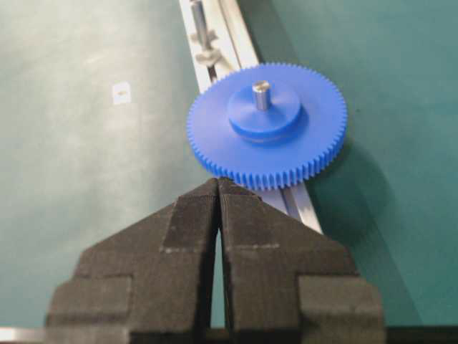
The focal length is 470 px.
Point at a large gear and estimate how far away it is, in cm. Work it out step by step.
Position in the image: (277, 147)
Edge pixels: (187, 136), (346, 117)
Size in the image = sqrt((346 - 187)**2 + (136 - 117)**2) = 160 px
True size ~ 11.8 cm
Distance from the camera = focal length * true size / size in the image = 470 * 11.8 / 160 = 34.7 cm
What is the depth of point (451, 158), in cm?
36.4
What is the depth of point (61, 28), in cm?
57.4
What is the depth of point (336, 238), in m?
0.338
